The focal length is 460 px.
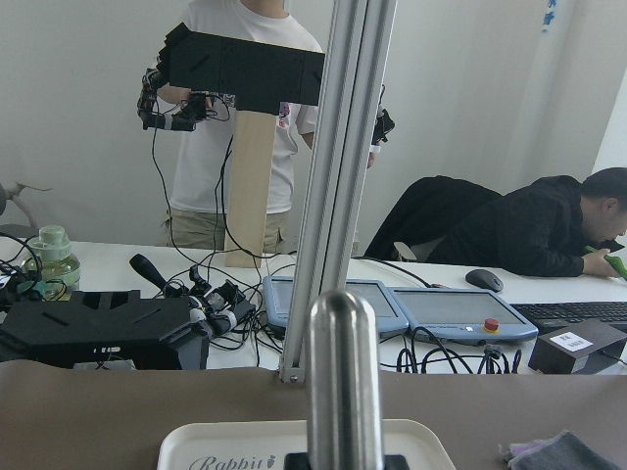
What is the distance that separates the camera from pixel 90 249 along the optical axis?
3.726 feet

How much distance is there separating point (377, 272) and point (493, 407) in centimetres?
65.2

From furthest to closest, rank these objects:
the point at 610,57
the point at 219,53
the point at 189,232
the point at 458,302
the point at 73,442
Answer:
the point at 610,57
the point at 189,232
the point at 458,302
the point at 219,53
the point at 73,442

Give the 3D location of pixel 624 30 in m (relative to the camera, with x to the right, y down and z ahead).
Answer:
(1.264, -0.843, 1.839)

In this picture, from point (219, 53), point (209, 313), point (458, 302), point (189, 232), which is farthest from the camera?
point (189, 232)

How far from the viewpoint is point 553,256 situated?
56.04 inches

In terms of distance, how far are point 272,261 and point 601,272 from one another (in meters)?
1.085

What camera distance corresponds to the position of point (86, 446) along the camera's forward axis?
45.7 centimetres

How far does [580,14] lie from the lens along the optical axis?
6.543 ft

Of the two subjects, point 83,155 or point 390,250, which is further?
point 83,155

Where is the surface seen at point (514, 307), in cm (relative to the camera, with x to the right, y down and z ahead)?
(49.5, 17.3, 112.3)

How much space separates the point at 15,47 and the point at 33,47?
0.076 meters

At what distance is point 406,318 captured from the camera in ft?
3.160

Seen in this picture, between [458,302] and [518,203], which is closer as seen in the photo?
[458,302]

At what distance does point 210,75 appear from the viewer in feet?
3.298

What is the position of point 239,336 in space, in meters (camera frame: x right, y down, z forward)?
(-0.146, 0.193, 0.892)

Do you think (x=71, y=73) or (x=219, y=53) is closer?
(x=219, y=53)

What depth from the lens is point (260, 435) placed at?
1.655 ft

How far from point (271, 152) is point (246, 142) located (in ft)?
0.211

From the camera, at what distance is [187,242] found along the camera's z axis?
4.745 feet

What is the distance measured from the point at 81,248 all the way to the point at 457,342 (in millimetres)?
914

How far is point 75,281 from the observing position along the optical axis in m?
0.899

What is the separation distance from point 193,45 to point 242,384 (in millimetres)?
739
